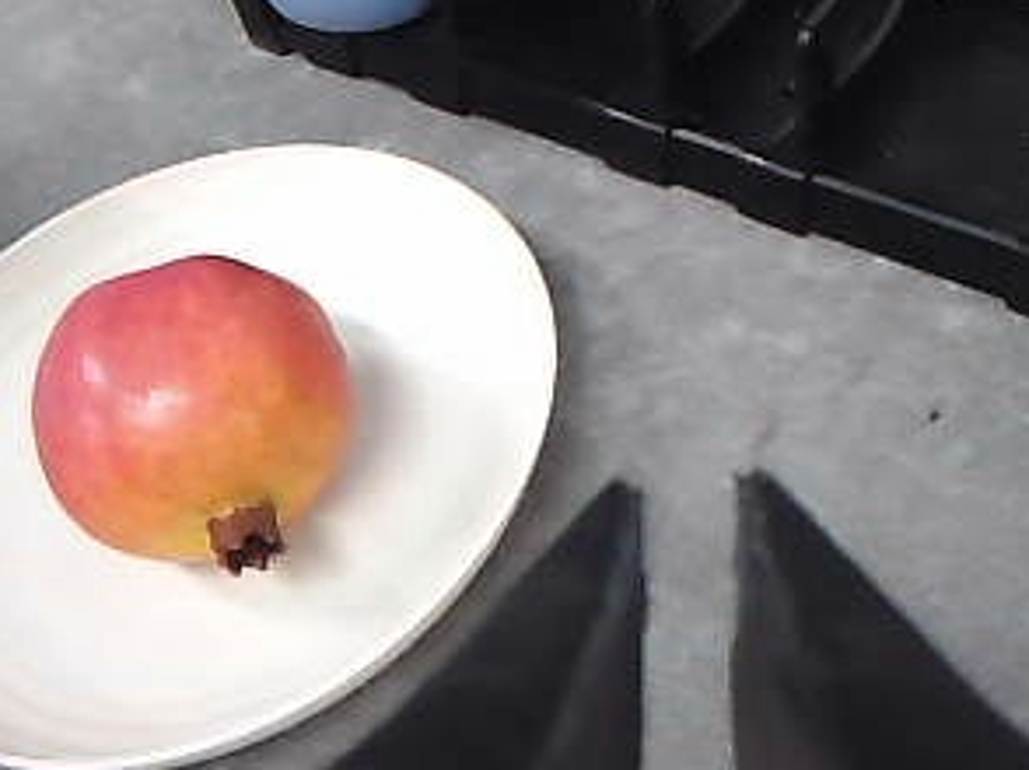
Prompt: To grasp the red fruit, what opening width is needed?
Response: 79 millimeters

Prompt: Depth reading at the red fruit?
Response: 386 millimeters

